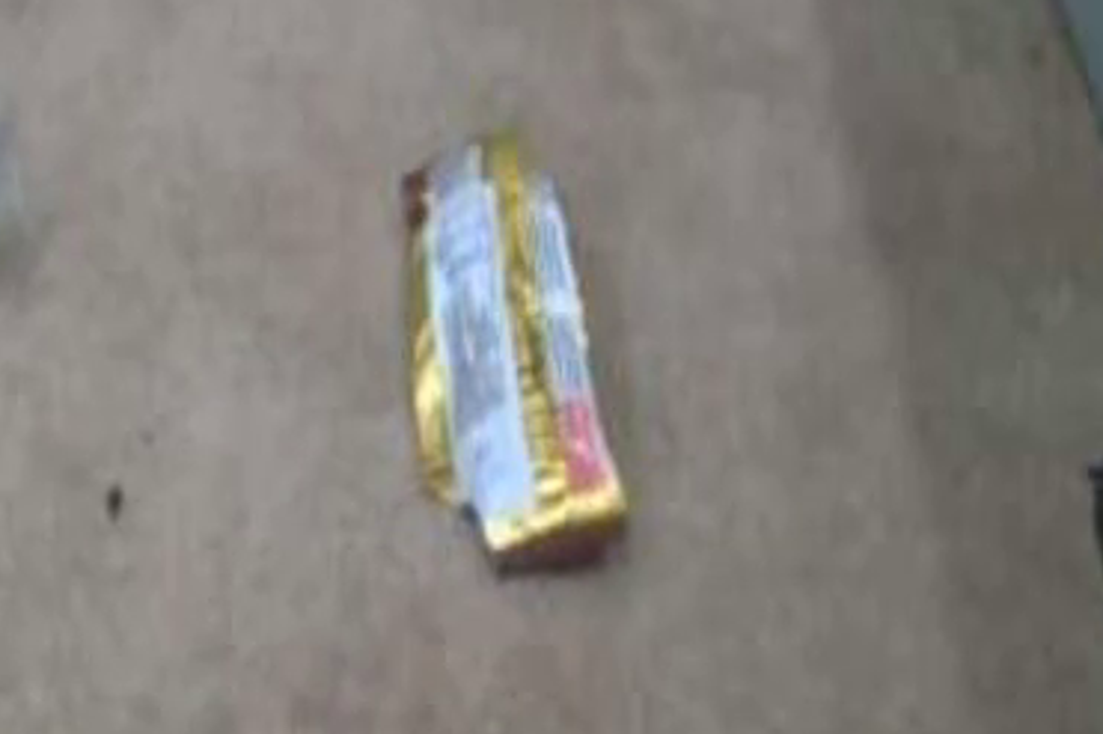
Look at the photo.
Would the gold snack wrapper @ 497,364 go between two walls 33 mm apart?
=> no
Please tell me how long the gold snack wrapper @ 497,364 is. No need to be exact.
=> 180 mm
What is the depth value of the gold snack wrapper @ 497,364? No need to be exact.
=> 563 mm
